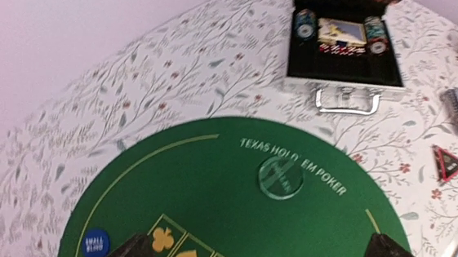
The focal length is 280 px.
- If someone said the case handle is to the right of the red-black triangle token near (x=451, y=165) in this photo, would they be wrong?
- Yes.
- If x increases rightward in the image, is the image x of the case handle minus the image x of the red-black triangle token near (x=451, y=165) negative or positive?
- Negative.
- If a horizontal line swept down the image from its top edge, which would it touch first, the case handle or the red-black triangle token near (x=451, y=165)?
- The case handle.
